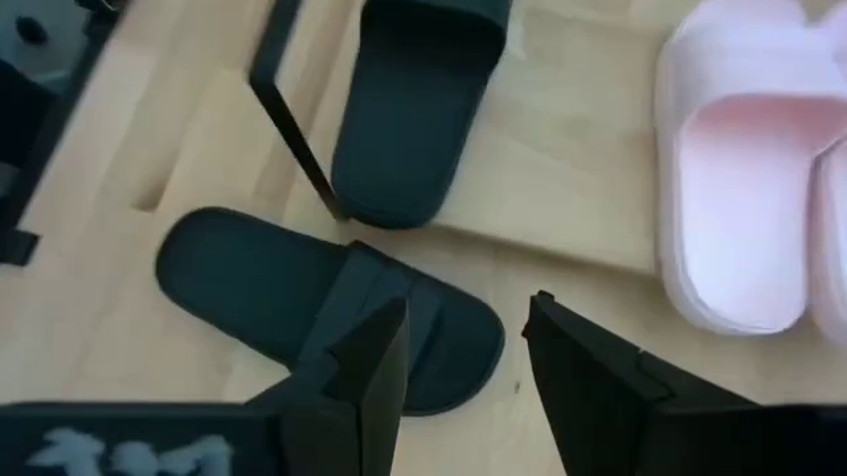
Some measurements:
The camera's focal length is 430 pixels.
Q1. Relative to the hand, does the black slide at x=331, y=311 fall on the left or right?
A1. Left.

Q2. How far must the end effector move forward until its tips are level with the black slide at x=331, y=311? Give it in millimeters. Roughly is fine.
A2. 146 millimeters.

